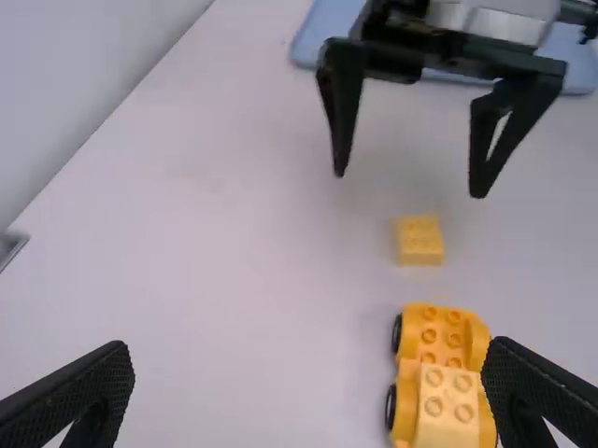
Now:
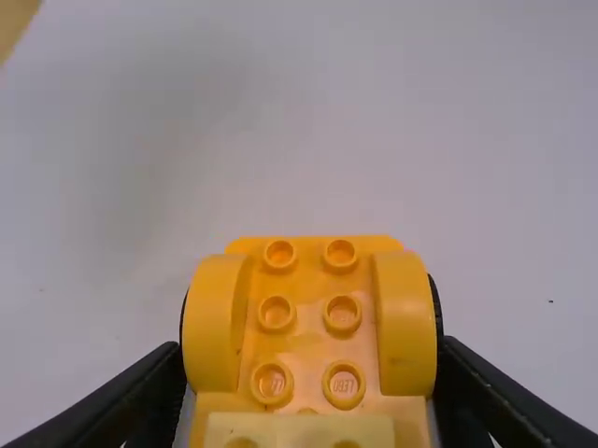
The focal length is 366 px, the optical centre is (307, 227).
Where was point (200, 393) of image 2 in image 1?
[402, 358]
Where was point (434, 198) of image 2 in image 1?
[498, 297]
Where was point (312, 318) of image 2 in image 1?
[445, 342]
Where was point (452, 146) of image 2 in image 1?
[513, 271]
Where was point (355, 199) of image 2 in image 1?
[459, 289]
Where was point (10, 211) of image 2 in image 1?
[288, 254]
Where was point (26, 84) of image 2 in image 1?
[279, 174]
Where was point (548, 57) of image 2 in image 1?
[579, 227]
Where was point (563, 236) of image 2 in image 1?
[557, 331]
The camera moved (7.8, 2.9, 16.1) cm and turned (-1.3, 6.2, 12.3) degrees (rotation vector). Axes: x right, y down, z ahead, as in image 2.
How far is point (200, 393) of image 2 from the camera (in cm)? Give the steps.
Match in image 1: (402, 358)
Lens distortion: small
Corrected for the turn = (402, 358) rotated by (1.3, -6.2, -12.3) degrees = (384, 327)
Parallax in x = 384 − 200 = 184 px
Pixels from centre = 384 − 307 = 77 px
Depth = (focal length × move right − pixels from centre × move ahead) / parallax = (366 × 7.8 − 77 × 16.1) / 184 = (2854.8 − 1239.7) / 184 = 1615.1 / 184 = 8.8 cm
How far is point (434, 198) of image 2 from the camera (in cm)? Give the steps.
Match in image 1: (498, 297)
Lens distortion: small
Corrected for the turn = (498, 297) rotated by (1.3, -6.2, -12.3) degrees = (459, 249)
Parallax in y = 249 − 198 = 51 px
Pixels from centre = 249 − 227 = 22 px
Depth = (focal length × move down − pixels from centre × move ahead) / parallax = (366 × 2.9 − 22 × 16.1) / 51 = (1061.4 − 354.2) / 51 = 707.2 / 51 = 13.9 cm
